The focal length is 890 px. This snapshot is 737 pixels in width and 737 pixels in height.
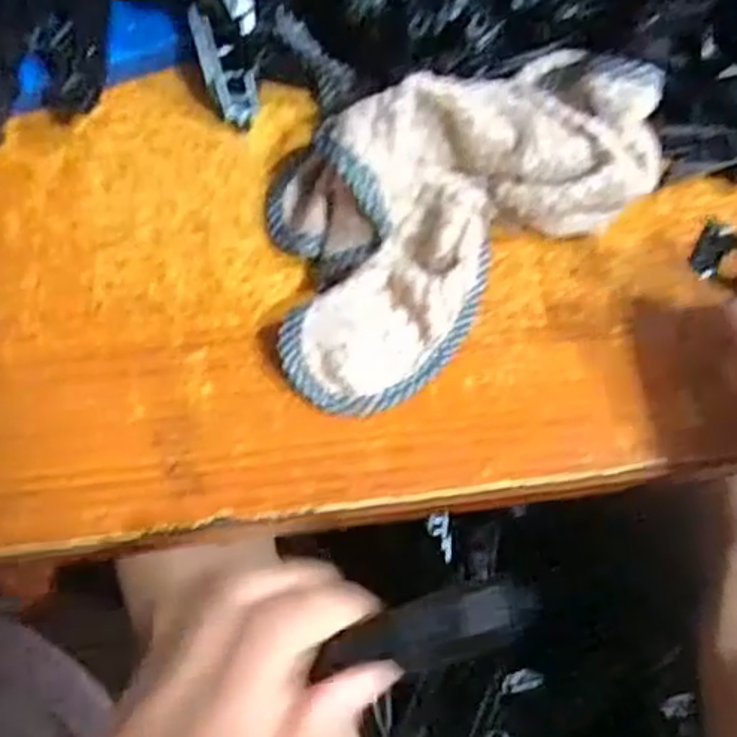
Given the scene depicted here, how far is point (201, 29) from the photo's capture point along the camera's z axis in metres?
0.351

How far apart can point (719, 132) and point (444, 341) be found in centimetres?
13.6

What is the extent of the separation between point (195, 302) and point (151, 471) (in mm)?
67

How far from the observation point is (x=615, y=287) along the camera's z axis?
0.340 m

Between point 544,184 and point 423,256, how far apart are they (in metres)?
0.052

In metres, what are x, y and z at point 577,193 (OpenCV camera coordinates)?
(0.076, -0.063, 0.322)

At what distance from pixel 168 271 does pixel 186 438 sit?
0.224ft

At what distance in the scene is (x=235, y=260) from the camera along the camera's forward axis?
34.8cm

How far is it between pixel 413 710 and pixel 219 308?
0.407 meters

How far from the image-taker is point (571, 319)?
1.109 ft

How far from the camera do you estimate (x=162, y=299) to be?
34.4 centimetres

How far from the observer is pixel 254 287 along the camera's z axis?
1.132 feet

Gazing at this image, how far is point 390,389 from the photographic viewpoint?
32.6cm

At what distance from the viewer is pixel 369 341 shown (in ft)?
1.084

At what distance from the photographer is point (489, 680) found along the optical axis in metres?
0.640

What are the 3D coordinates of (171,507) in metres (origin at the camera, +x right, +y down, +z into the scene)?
(-0.070, 0.050, 0.317)

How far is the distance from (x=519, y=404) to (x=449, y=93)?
11.6cm

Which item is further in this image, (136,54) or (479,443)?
(136,54)

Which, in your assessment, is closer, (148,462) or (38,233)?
(148,462)

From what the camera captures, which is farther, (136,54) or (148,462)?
(136,54)

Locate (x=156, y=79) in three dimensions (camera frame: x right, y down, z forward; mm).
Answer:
(-89, -121, 376)
